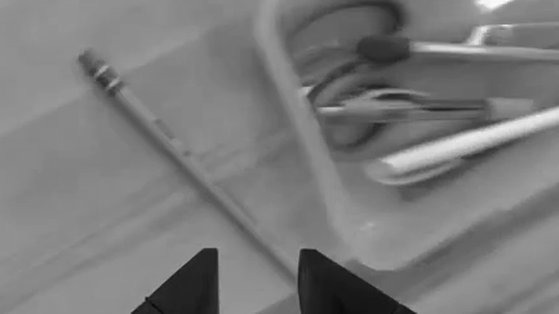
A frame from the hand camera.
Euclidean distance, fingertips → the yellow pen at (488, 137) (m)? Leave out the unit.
0.164
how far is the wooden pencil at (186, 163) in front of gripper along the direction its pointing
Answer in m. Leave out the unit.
0.088
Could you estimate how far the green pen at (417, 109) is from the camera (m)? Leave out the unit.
0.197
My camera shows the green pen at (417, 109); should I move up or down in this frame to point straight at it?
up
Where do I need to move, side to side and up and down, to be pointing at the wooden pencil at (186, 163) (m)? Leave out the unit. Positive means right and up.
-0.028, 0.005
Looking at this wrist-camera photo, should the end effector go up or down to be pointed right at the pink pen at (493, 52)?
up
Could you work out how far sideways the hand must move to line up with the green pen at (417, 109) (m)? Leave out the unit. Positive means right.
0.080
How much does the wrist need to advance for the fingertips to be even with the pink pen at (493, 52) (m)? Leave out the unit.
0.112
